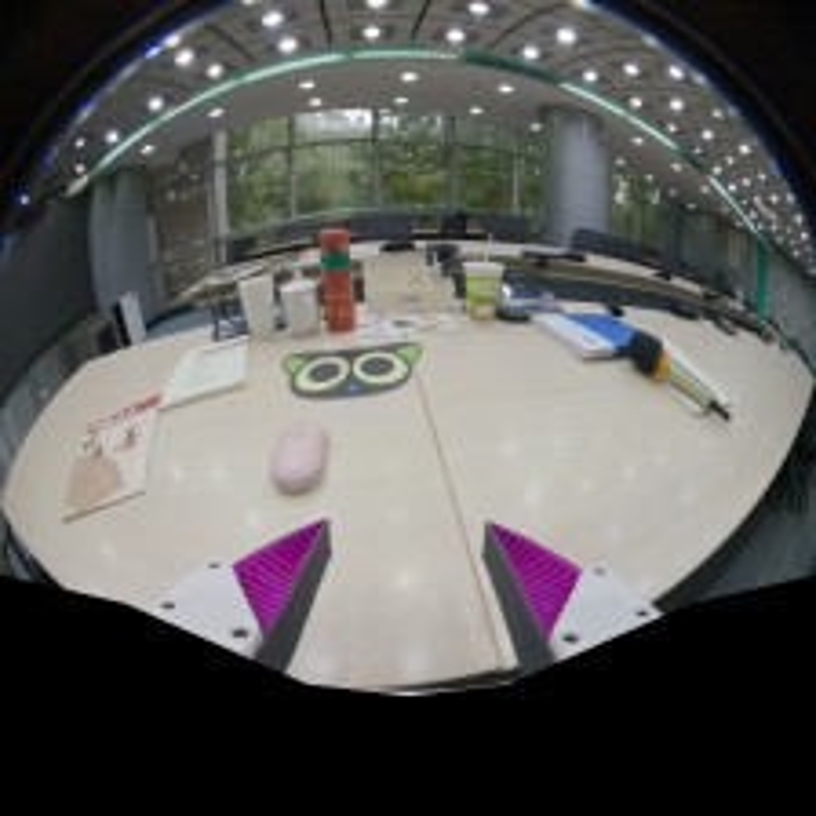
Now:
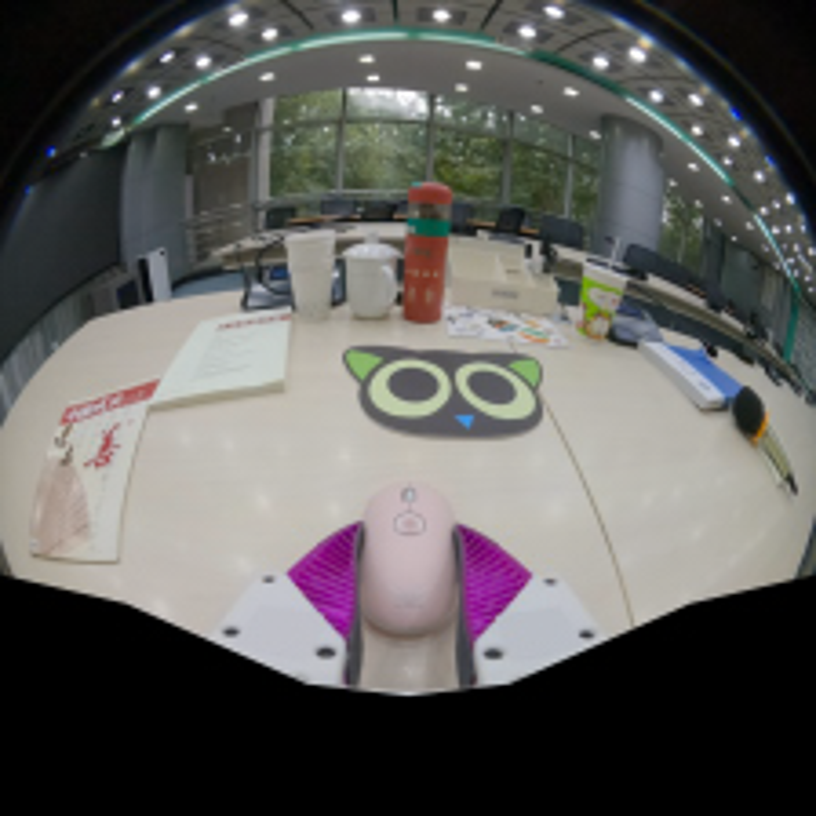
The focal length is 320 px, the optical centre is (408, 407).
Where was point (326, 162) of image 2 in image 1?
[281, 187]
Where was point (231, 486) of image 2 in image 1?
[213, 439]
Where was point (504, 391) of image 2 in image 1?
[385, 367]
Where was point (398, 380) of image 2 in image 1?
[315, 371]
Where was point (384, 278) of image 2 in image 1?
[308, 304]
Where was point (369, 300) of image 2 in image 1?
[301, 321]
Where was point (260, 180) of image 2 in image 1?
[219, 213]
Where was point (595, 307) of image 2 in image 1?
[476, 296]
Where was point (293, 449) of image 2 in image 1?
[248, 416]
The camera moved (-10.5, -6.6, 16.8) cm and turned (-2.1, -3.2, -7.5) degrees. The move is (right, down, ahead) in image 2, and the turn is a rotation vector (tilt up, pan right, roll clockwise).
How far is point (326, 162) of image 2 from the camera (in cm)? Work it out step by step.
Same point in image 1: (281, 187)
Lens distortion: too large to triangulate
Depth by eye: about 372.9 cm
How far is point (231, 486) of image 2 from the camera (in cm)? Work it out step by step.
Same point in image 1: (213, 439)
Lens distortion: too large to triangulate
Depth by eye: about 22.0 cm
